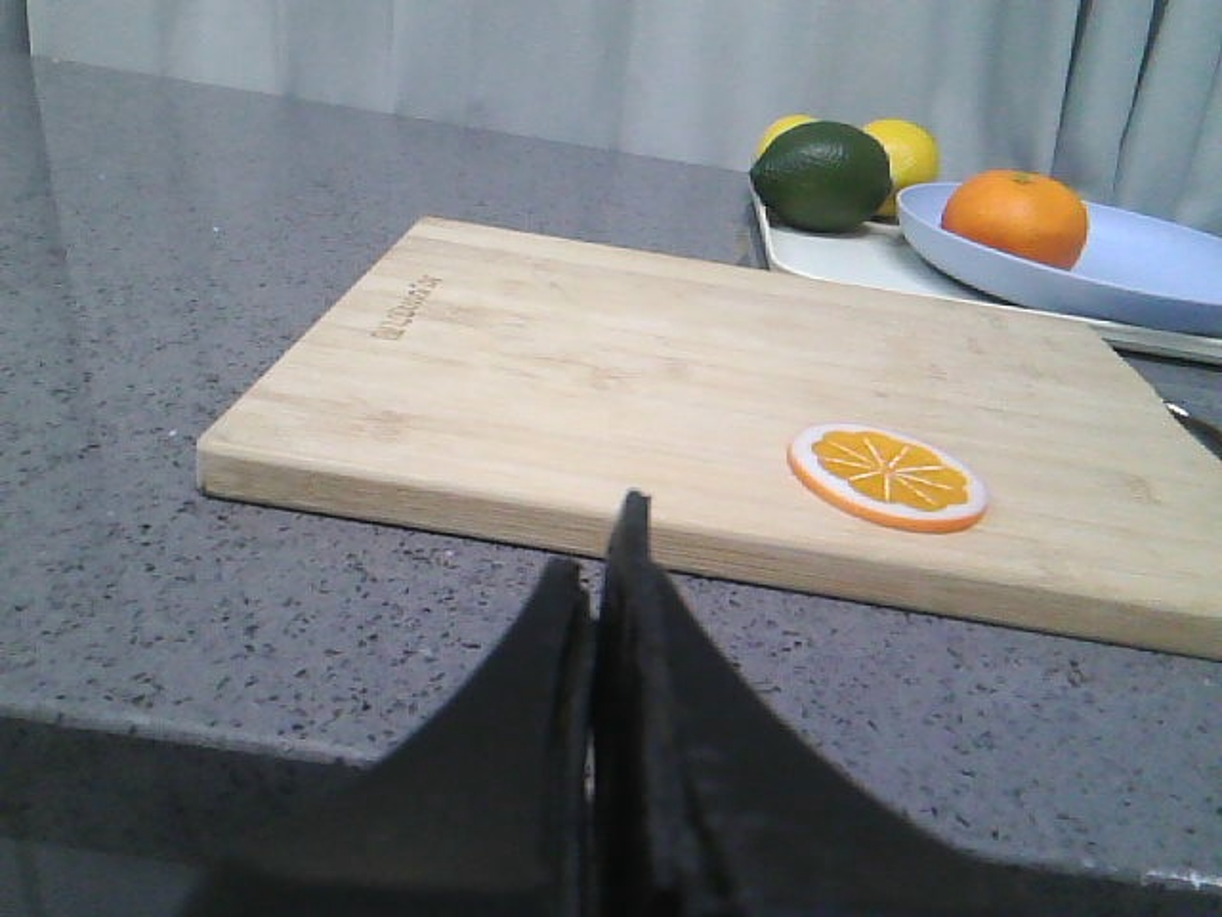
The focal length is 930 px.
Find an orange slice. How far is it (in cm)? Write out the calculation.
Location: (888, 478)
Opposite edges: (792, 446), (984, 510)
Apparent span = sqrt((984 - 792)^2 + (510 - 446)^2) = 202 px
True span ≈ 5.8 cm
Depth = focal length * true span / apparent span = 930 * 5.8 / 202 = 26.7 cm
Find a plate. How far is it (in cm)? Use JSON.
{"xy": [1148, 272], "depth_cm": 60.2}
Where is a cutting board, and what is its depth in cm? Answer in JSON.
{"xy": [503, 381], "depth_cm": 31.3}
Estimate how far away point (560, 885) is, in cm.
5.7
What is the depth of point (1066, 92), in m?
0.721
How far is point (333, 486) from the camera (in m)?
0.254
